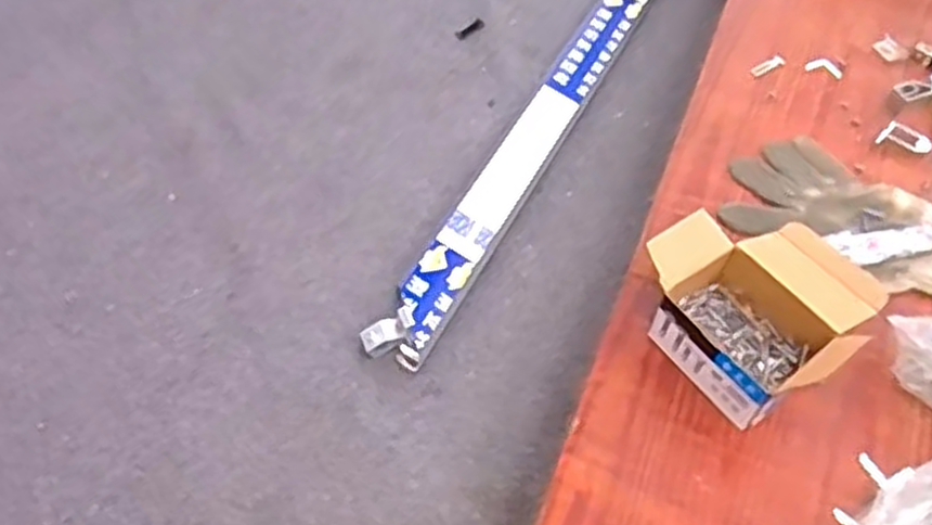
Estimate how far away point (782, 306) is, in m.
0.661
